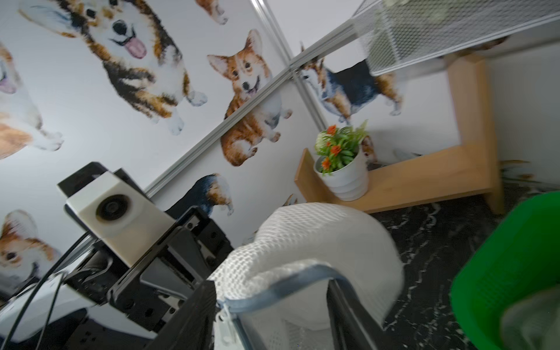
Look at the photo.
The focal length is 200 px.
Prompt: Lateral offset, tool tip to the green perforated plastic basket at (502, 265) in cm?
Response: Right 33.5 centimetres.

Prompt: Measured only along the gripper's pointing direction, how far away from the fingertips is the green perforated plastic basket at (502, 265) in cm?
Response: About 14.2 centimetres.

